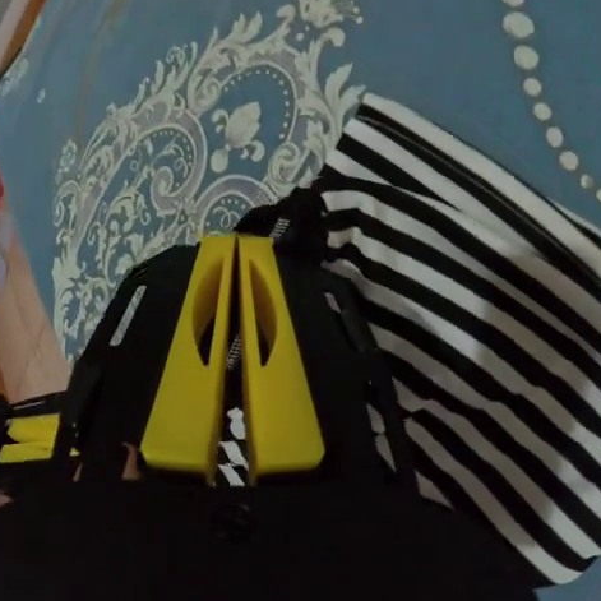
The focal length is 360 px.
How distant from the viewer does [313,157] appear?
0.852 feet

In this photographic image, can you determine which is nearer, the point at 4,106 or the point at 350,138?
the point at 350,138

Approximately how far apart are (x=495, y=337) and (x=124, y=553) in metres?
0.196

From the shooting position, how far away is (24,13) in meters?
1.480

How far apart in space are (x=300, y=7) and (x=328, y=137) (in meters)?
0.123

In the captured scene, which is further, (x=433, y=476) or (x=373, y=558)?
(x=433, y=476)

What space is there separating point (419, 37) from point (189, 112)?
0.221 metres

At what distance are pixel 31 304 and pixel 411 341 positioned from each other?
7.521 ft

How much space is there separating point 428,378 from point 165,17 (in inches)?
17.25

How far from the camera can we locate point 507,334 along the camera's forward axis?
7.24 inches

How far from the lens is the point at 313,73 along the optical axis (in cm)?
25.0

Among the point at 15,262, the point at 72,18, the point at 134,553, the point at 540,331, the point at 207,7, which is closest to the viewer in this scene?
the point at 134,553

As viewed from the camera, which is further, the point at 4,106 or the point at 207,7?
the point at 4,106

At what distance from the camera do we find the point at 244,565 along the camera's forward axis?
4.5cm

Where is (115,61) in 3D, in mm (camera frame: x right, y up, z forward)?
(-227, 303, 349)

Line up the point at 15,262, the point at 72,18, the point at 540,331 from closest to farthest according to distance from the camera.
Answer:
1. the point at 540,331
2. the point at 72,18
3. the point at 15,262

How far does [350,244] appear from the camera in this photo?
0.225 m

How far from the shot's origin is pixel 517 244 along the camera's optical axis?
179 millimetres

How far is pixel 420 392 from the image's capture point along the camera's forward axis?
0.208 metres

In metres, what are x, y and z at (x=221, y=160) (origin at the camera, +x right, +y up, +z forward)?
(-0.068, 0.124, 0.296)

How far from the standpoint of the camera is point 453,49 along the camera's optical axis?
19.9 cm

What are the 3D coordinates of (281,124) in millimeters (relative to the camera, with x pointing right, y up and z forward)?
(-12, 141, 268)

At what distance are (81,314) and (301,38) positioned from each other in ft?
1.290
